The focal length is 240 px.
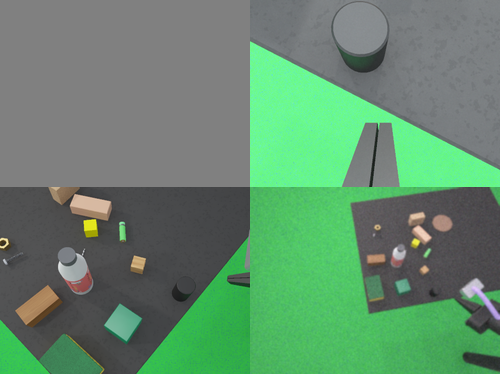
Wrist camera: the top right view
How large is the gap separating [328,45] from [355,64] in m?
0.046

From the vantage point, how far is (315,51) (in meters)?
0.214

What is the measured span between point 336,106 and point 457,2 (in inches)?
32.31

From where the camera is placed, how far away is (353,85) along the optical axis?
21.2cm

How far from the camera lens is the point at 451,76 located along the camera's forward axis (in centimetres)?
21.4

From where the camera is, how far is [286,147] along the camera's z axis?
3.208 feet

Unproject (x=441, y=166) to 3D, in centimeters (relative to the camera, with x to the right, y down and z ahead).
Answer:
(27.2, 29.9, 97.7)

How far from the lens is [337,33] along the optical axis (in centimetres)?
15.7

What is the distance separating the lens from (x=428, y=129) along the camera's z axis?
20.9 cm

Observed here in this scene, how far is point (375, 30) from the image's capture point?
15.7 centimetres

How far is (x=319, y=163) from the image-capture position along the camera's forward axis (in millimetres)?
973

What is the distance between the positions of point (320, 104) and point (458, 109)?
33.01 inches

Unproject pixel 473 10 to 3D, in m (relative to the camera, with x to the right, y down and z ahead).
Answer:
(0.091, -0.078, 0.220)

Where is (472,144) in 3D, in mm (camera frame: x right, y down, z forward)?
(85, 45, 208)

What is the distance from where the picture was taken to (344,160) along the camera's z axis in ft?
3.201
